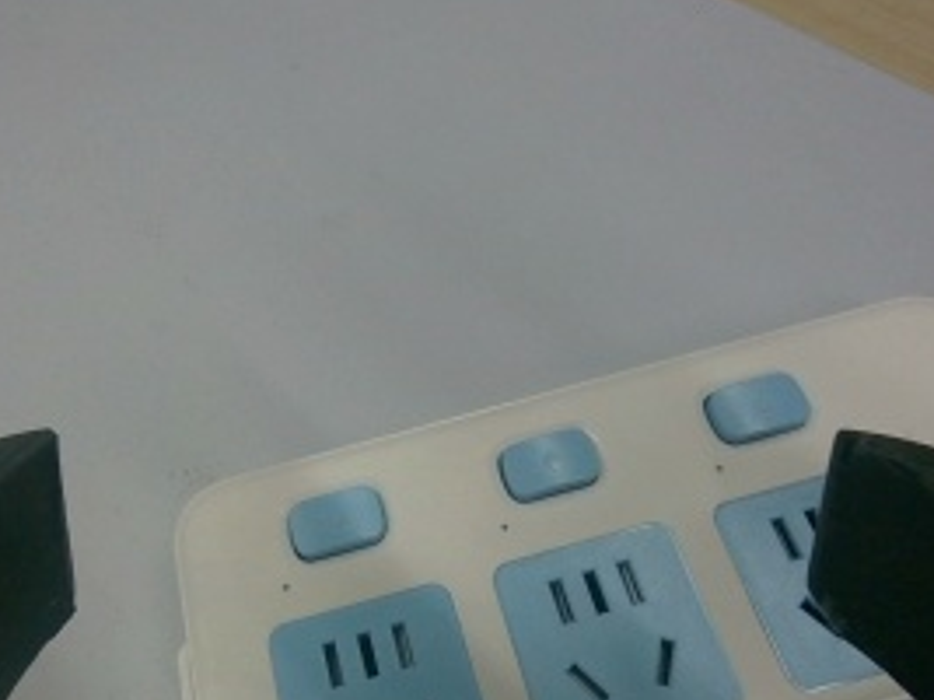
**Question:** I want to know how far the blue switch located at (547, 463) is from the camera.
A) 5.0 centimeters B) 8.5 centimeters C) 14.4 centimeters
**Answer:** C

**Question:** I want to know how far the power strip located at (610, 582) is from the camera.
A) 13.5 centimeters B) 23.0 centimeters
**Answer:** A

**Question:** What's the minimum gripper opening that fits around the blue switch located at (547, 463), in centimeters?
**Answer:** 1.1 centimeters

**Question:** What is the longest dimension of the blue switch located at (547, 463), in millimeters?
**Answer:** 19 millimeters

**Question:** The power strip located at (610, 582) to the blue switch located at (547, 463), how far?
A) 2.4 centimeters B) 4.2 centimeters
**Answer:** A

